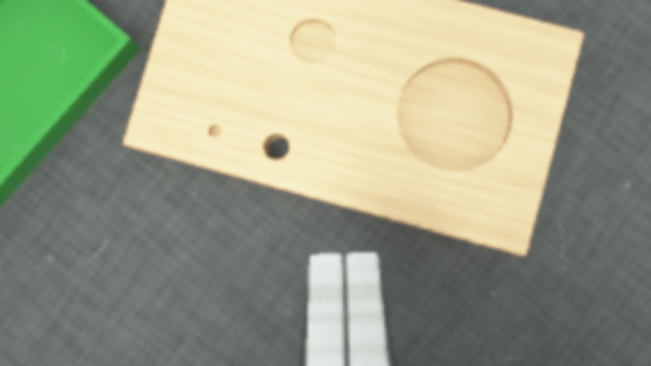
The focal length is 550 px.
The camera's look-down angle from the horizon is 83 deg.
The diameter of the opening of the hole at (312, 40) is 0.017 m.
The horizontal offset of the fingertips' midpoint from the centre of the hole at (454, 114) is 0.064 m.
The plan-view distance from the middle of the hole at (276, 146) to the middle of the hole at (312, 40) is 0.041 m.
